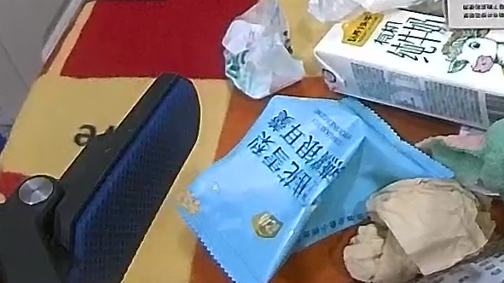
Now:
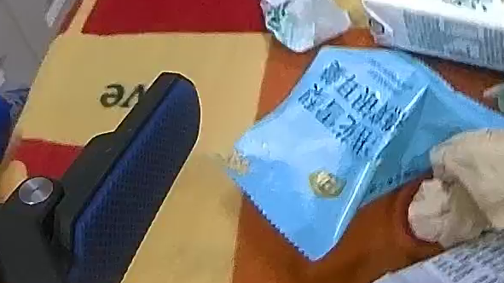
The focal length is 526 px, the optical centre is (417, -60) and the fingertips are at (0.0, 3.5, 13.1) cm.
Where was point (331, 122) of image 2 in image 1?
[276, 167]
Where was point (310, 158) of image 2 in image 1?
[255, 200]
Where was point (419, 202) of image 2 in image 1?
[354, 246]
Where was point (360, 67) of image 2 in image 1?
[305, 116]
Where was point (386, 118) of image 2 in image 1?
[324, 166]
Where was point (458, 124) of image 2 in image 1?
[396, 173]
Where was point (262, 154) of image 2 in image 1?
[212, 196]
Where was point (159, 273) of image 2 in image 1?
out of view
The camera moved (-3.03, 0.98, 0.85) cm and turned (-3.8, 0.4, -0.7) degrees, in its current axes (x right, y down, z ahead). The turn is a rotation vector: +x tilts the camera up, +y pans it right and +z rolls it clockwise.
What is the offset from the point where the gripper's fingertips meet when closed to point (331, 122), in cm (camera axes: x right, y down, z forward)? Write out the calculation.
Match in image 1: (276, 167)
Lens distortion: too large to triangulate
Estimated depth ≈ 21.9 cm
Right of the camera ≈ -3.8 cm
Down from the camera ≈ 8.0 cm
From the fingertips = (right, down, depth) - fingertips = (-3.8, 8.0, 21.9) - (0.0, 3.5, 13.1) = (-3.8, 4.5, 8.8) cm
If I closed now, would that point be between the fingertips? no
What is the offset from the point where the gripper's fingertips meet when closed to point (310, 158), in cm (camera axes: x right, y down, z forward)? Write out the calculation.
Match in image 1: (255, 200)
Lens distortion: too large to triangulate
Estimated depth ≈ 20.4 cm
Right of the camera ≈ -4.5 cm
Down from the camera ≈ 9.1 cm
From the fingertips = (right, down, depth) - fingertips = (-4.5, 9.1, 20.4) - (0.0, 3.5, 13.1) = (-4.5, 5.6, 7.3) cm
If I closed now, would that point be between the fingertips? no
